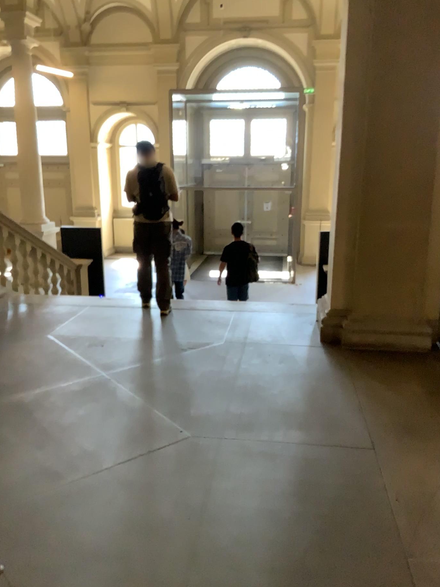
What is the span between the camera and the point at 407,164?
162 inches

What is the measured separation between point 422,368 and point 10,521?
120 inches

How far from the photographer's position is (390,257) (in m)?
4.32

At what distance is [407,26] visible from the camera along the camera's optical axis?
390cm

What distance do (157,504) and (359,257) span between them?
2776 mm

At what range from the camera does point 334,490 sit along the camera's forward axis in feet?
8.22

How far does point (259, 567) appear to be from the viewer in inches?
79.7

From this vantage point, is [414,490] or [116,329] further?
[116,329]

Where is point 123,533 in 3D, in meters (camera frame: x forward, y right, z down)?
(2.21, -0.41, 1.01)

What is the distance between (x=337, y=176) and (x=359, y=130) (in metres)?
0.41

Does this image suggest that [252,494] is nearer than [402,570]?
No

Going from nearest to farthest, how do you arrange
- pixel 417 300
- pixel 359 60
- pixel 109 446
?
pixel 109 446
pixel 359 60
pixel 417 300

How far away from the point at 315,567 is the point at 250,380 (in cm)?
181

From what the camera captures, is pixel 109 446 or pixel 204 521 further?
pixel 109 446

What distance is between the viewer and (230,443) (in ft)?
9.62

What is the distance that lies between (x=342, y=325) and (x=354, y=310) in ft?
0.54

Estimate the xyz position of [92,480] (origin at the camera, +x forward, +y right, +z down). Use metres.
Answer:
(2.57, -0.63, 0.92)

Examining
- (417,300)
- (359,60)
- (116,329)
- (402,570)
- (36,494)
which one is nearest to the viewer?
(402,570)

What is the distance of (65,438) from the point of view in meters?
2.96

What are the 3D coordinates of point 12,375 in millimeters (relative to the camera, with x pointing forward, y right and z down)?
(3825, -1524, 604)

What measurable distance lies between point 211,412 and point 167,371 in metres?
0.75

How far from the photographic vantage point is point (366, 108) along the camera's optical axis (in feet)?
13.4

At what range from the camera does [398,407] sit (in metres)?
3.34
